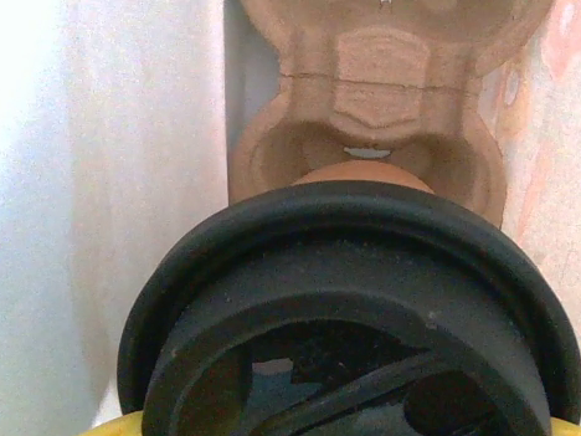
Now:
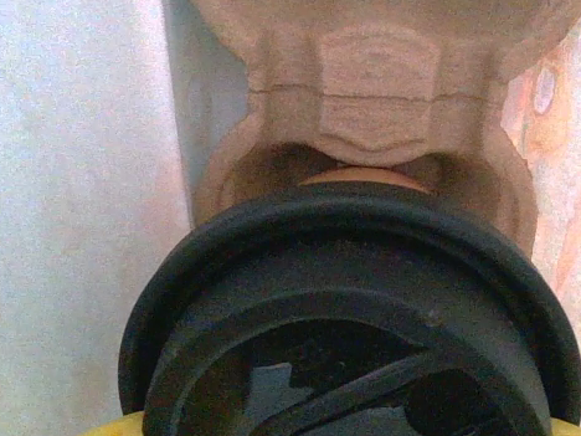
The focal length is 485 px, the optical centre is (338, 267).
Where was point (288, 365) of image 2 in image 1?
moved
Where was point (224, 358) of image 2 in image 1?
on the gripper
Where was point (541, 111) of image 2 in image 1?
[509, 103]
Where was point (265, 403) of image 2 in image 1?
moved
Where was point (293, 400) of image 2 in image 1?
moved
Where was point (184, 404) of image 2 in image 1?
on the gripper
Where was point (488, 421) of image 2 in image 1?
on the gripper
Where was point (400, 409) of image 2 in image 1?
moved
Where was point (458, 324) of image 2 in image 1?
on the gripper
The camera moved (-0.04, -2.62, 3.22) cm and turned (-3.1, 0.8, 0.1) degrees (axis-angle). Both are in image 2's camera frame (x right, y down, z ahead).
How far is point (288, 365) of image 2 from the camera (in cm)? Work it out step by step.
Same point in image 1: it moved, so can't triangulate
Depth ≈ 7.3 cm
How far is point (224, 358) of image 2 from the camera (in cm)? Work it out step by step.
Same point in image 1: it moves with the camera, so can't triangulate
Depth ≈ 7.2 cm
